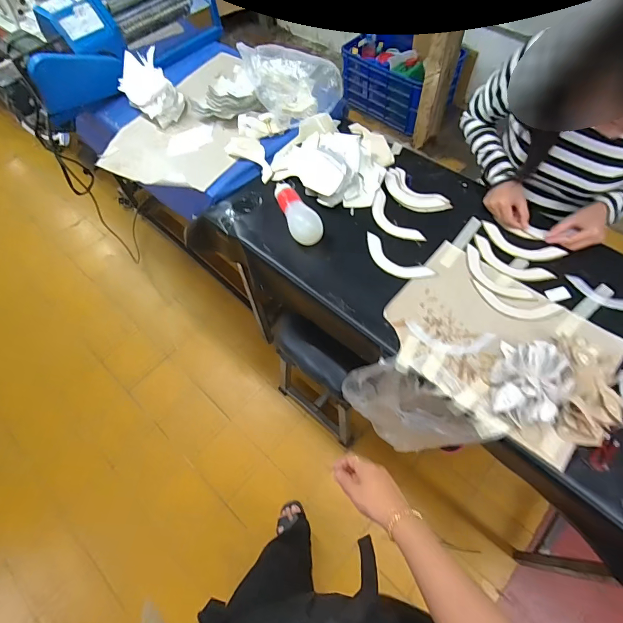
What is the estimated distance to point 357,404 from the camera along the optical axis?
90.8 centimetres

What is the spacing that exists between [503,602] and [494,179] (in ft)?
3.875

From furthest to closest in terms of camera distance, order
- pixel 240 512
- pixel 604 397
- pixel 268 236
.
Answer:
pixel 240 512 → pixel 268 236 → pixel 604 397

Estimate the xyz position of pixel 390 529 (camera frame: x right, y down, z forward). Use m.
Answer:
(0.095, 0.263, 0.448)

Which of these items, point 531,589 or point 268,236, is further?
point 531,589

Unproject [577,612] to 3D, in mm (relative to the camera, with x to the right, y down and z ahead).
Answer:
(757, 856, 1059)

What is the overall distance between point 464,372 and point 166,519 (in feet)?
3.797

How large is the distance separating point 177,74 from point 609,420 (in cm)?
135.6

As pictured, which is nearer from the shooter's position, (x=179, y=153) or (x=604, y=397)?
(x=604, y=397)

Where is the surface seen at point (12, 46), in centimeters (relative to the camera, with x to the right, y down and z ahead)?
(-79.4, -70.3, 98.9)

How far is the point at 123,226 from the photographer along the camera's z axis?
1.842m

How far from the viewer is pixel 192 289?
1681 millimetres

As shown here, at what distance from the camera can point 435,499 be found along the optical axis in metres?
1.282

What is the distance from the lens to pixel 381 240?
83.4cm

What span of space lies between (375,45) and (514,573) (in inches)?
99.45

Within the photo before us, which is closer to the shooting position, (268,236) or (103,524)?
(268,236)

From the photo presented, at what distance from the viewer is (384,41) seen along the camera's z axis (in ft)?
6.937

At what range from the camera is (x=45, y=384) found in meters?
1.509

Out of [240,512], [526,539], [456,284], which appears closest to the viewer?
[456,284]

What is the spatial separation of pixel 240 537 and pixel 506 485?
902 mm

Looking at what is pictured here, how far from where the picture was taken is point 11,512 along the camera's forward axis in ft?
4.217

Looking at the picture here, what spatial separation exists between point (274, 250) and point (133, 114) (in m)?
0.678

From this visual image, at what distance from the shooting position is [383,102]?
2066 mm
